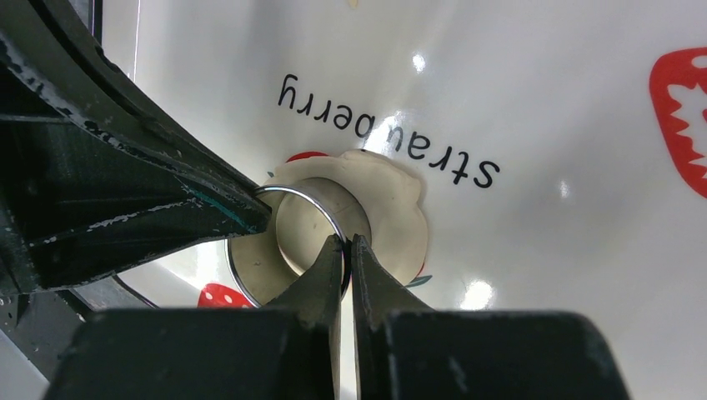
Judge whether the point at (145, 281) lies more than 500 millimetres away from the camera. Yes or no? No.
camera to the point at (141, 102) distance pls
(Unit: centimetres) The camera is 12 centimetres from the point at (141, 102).
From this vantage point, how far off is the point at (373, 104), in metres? Approximately 0.16 metres.
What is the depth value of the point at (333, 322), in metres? It's 0.06 metres away.
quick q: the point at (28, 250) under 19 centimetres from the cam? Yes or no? Yes.
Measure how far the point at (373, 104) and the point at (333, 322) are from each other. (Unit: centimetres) Looks like 11 centimetres.
